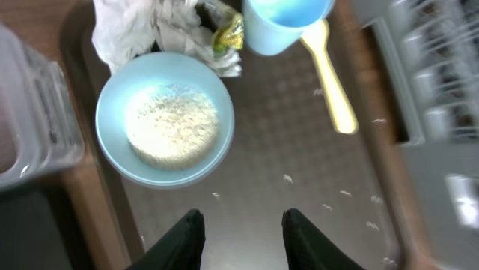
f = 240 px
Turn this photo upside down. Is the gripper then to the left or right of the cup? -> right
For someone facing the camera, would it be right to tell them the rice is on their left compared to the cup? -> no
